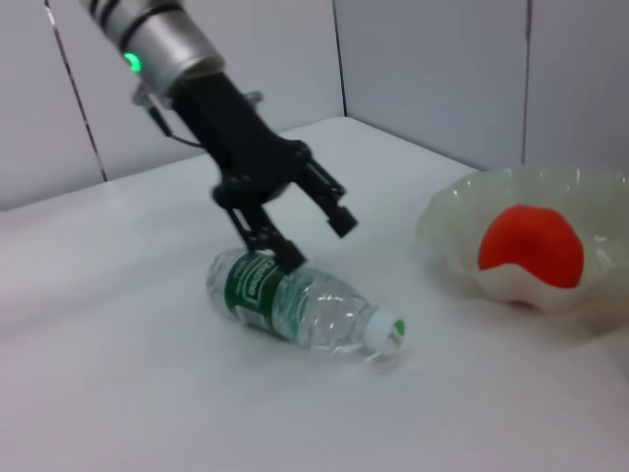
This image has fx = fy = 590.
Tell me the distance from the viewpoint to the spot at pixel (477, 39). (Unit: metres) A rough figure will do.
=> 0.68 metres.
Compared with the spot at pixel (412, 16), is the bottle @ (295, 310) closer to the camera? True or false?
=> True.
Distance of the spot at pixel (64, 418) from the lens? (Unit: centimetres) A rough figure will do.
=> 45 centimetres.
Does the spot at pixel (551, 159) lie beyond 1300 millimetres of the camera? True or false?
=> False.
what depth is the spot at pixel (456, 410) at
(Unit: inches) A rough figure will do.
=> 16 inches.
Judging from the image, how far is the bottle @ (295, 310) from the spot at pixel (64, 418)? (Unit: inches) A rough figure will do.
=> 8 inches.
